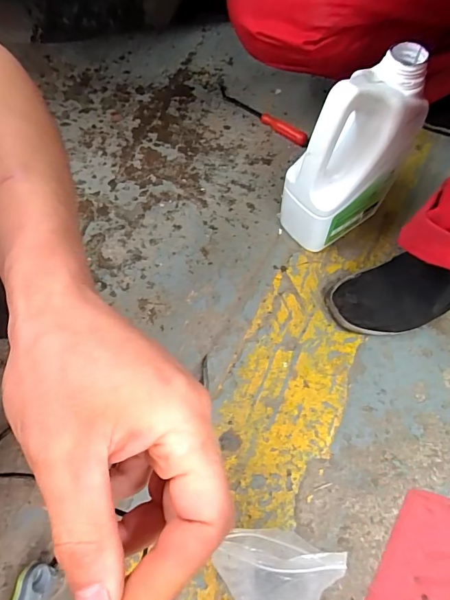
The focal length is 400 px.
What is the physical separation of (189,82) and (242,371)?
582mm

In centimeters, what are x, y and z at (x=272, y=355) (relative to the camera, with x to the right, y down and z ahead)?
(6.4, 7.5, 53.7)

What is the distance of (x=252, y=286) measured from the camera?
22.96 inches

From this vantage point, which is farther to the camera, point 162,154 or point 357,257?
point 162,154

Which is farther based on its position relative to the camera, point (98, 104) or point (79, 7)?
point (98, 104)

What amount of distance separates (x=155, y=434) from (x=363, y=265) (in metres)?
0.514

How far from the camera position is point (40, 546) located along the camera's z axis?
0.443 meters

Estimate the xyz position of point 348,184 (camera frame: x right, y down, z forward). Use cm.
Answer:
(15.0, -14.1, 48.8)

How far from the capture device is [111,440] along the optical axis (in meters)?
0.157

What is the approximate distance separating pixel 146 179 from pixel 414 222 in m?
0.436

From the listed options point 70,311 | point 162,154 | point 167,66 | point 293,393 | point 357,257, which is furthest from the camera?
point 167,66

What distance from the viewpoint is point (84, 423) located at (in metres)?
0.153

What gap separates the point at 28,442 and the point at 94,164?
0.625 metres

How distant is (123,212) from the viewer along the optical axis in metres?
0.641

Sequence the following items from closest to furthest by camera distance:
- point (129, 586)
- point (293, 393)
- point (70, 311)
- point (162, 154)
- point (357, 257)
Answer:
1. point (129, 586)
2. point (70, 311)
3. point (293, 393)
4. point (357, 257)
5. point (162, 154)

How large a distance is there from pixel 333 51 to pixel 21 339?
0.555m

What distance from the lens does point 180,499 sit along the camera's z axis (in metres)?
0.154

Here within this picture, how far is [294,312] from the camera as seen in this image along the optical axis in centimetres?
56.3

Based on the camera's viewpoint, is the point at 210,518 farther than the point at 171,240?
No

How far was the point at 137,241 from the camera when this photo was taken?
0.617 meters

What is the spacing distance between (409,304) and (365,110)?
0.246 meters

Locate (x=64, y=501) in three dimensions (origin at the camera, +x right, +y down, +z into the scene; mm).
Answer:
(-59, 74, 147)

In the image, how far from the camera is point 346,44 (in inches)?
20.58
